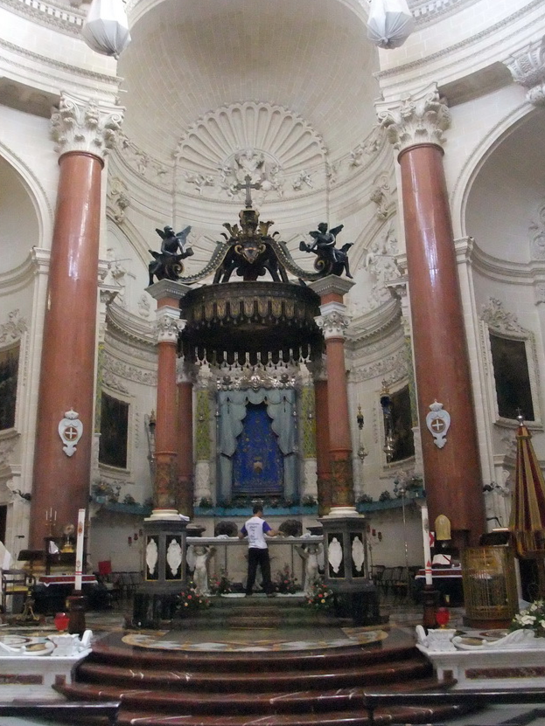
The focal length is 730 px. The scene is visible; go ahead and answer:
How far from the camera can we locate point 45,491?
43.6 feet

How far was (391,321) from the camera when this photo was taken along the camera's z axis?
17.8 m

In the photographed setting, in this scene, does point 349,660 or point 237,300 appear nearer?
point 349,660

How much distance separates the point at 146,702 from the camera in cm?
662

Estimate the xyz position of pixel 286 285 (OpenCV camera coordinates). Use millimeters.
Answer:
(236, -1320, 12326)

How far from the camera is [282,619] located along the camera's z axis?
9.93 metres

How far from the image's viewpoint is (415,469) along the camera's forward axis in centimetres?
1569

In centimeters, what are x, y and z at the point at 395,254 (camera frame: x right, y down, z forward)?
(304, -268, 1801)

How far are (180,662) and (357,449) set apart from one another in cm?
1145

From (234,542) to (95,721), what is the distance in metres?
4.77

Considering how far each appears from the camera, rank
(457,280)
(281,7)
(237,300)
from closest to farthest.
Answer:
(237,300), (457,280), (281,7)

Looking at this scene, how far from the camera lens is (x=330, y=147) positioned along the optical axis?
21318mm

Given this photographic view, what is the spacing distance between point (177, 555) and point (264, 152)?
14.6m

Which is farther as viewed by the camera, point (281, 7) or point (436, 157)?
point (281, 7)

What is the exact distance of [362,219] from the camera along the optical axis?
65.2ft

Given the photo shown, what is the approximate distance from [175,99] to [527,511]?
15494mm

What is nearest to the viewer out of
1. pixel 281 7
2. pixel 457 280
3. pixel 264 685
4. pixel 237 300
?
pixel 264 685

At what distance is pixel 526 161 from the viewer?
53.5 feet

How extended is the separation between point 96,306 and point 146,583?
21.3 feet

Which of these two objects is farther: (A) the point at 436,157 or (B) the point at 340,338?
(A) the point at 436,157

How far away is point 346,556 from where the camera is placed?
10.7 metres

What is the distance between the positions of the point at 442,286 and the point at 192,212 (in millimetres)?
9300

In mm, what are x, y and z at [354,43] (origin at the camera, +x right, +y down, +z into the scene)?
(2163, -8435, 19210)
